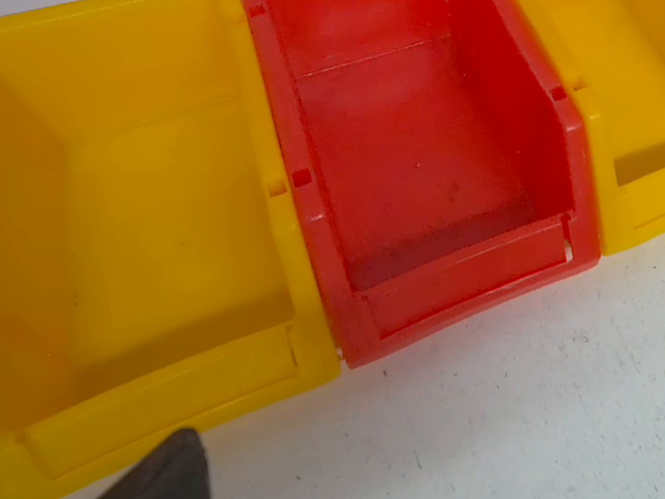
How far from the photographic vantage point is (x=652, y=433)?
255 millimetres

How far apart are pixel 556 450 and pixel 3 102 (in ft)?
0.934

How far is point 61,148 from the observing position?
0.355 metres

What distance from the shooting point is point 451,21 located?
1.111ft

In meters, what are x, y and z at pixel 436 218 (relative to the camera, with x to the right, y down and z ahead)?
(0.054, -0.014, 0.308)

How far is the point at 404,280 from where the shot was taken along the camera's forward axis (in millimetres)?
254

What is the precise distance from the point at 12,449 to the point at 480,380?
0.566 ft

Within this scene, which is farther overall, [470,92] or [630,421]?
[470,92]

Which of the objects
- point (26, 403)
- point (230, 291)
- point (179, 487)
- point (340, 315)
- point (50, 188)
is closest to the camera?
point (179, 487)

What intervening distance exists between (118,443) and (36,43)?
166 mm

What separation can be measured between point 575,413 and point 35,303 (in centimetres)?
23.3

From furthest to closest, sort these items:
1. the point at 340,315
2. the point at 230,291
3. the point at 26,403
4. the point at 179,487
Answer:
the point at 230,291 > the point at 26,403 > the point at 340,315 > the point at 179,487

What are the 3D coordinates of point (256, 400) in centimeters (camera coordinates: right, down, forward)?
(-2.5, 5.2, 26.3)

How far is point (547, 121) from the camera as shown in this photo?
24.4cm

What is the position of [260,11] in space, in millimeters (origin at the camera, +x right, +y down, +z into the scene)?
(-32, -103, 279)

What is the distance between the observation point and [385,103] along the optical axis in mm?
341

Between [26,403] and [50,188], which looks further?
[50,188]

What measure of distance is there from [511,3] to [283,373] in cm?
18.2

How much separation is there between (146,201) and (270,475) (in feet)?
0.468

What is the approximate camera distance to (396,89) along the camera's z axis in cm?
34.3

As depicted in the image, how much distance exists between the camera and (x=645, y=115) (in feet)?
1.017

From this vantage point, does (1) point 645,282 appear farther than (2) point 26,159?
No

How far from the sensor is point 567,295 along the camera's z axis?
0.931ft
